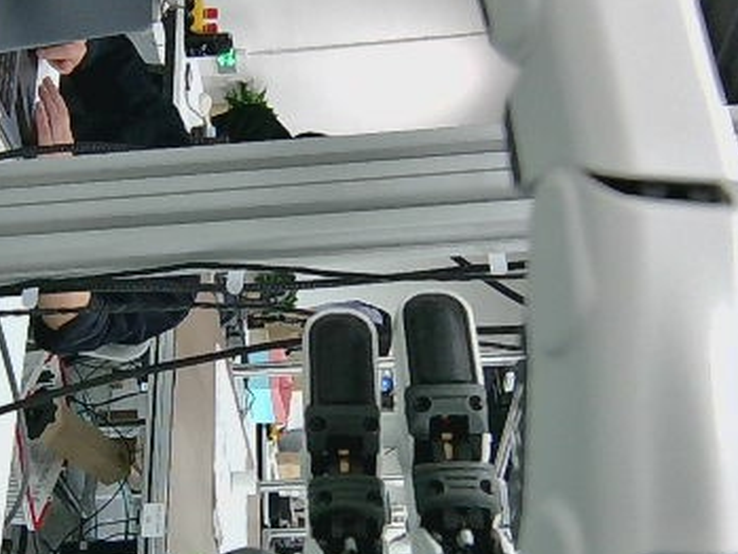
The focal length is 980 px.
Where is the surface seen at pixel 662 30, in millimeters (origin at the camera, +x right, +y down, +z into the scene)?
(25, -21, 89)

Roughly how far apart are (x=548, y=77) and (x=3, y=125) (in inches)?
48.47

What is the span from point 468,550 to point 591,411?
12.8 centimetres

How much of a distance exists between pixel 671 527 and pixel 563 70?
40mm

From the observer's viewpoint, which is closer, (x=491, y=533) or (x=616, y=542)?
(x=616, y=542)

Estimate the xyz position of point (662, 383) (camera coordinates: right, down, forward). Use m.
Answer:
(0.022, 0.008, 0.076)

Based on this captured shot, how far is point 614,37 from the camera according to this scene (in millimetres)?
88

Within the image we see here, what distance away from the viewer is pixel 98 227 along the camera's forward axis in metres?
0.481

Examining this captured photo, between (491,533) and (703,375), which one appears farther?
(491,533)

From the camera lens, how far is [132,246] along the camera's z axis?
0.477m

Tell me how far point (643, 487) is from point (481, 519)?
13.2cm

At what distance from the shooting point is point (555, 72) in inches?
3.53

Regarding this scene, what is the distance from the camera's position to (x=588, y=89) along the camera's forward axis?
3.40 inches

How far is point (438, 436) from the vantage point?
219 mm

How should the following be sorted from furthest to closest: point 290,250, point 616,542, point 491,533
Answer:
point 290,250 > point 491,533 > point 616,542

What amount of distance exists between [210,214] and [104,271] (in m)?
0.061

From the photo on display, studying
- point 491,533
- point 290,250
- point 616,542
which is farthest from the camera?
point 290,250

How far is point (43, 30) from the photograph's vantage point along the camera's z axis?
1114 millimetres

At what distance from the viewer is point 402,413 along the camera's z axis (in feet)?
0.742

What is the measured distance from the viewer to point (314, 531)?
204 mm

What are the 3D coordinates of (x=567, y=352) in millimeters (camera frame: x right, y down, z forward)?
(16, 6, 81)

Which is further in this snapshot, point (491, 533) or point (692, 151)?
point (491, 533)
